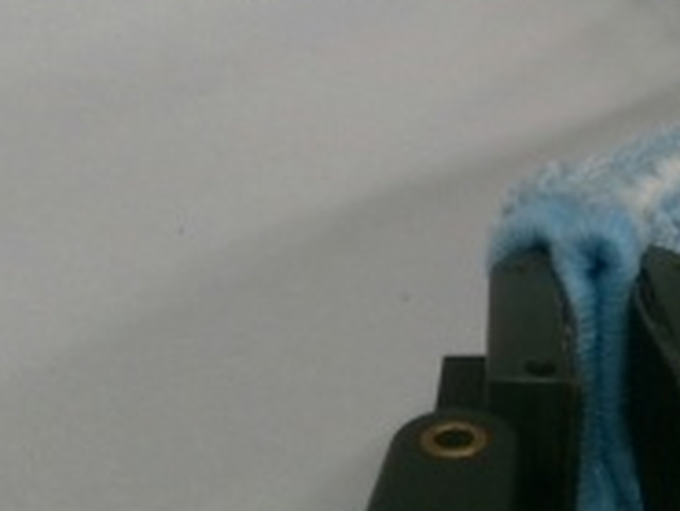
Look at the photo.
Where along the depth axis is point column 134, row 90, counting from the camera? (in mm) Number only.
195

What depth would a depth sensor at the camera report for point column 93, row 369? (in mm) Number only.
160

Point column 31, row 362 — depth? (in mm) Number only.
160

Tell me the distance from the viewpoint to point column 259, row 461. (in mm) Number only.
153

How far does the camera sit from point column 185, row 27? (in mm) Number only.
207

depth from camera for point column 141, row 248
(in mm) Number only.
174

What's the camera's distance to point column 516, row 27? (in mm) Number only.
221

